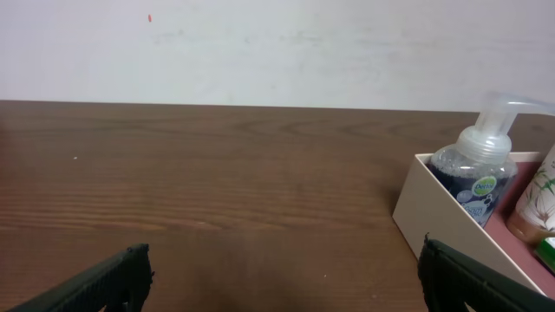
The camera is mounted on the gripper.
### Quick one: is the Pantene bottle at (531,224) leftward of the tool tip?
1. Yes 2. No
2

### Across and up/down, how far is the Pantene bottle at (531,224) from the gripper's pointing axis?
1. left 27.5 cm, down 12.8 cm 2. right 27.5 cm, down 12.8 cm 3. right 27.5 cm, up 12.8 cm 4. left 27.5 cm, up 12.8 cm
2

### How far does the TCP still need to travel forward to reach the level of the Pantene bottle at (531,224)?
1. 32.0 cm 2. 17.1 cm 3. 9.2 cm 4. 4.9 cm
2

